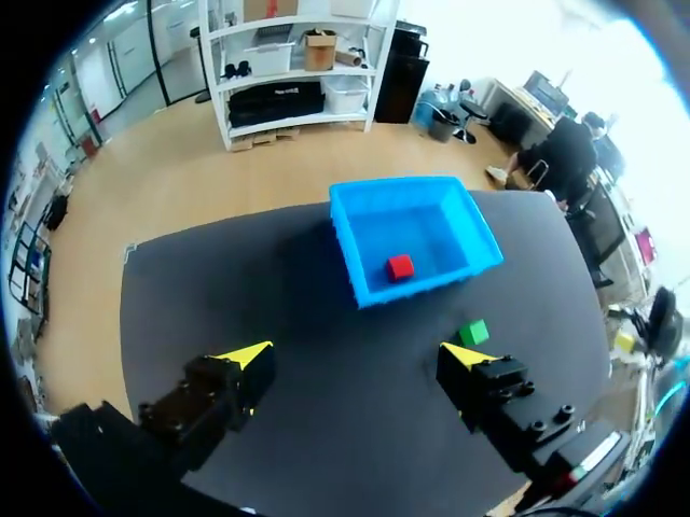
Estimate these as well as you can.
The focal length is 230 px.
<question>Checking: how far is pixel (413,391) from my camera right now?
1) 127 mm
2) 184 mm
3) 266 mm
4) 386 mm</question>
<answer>3</answer>
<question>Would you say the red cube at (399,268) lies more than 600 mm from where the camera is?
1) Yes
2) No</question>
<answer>2</answer>
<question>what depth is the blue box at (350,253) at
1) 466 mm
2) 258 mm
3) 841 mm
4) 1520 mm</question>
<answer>2</answer>
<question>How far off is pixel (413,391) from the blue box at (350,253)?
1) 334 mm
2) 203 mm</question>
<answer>2</answer>
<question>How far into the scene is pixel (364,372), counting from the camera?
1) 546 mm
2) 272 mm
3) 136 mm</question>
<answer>2</answer>
